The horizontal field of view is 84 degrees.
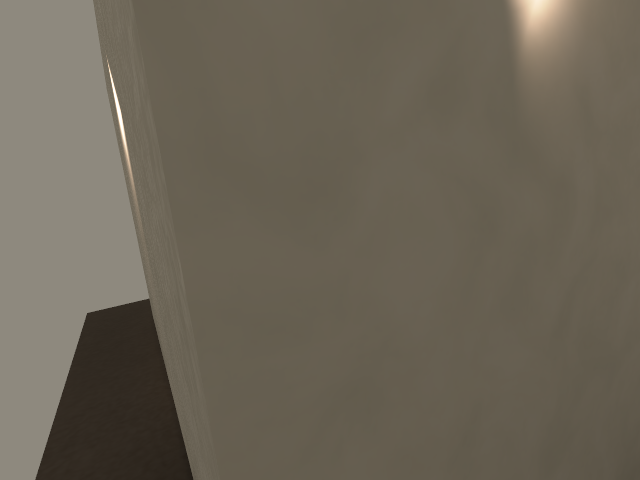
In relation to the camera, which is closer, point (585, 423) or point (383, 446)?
point (383, 446)

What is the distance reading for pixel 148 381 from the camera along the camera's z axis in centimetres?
284.4

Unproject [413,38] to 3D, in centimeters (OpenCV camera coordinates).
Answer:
(17.2, -37.0, 65.6)

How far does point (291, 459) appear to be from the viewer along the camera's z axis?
0.625m

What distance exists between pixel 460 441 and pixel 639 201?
0.984 m

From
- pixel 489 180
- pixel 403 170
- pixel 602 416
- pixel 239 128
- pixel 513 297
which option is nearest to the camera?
pixel 239 128

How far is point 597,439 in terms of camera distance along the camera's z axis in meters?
1.201

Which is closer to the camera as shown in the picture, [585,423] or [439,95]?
[439,95]

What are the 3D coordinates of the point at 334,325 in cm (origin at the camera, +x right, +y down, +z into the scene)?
(2.6, 15.3, 63.9)

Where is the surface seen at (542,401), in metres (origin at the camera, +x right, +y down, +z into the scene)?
(0.627, 0.455, 1.006)

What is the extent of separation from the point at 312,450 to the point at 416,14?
0.815 metres

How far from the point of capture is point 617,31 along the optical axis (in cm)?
99.1

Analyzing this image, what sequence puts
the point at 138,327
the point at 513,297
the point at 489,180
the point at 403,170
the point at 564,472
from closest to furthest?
1. the point at 403,170
2. the point at 489,180
3. the point at 513,297
4. the point at 564,472
5. the point at 138,327

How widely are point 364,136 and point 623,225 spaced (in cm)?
102.4

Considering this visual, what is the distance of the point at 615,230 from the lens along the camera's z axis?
1.107 meters

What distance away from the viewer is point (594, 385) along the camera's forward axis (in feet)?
3.770

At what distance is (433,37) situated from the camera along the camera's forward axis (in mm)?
679

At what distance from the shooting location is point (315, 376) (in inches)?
24.84

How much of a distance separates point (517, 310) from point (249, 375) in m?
0.697

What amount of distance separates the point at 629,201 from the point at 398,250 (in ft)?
3.113

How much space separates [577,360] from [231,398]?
1.059 meters

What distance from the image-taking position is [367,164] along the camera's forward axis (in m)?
0.637

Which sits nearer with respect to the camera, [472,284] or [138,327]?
[472,284]
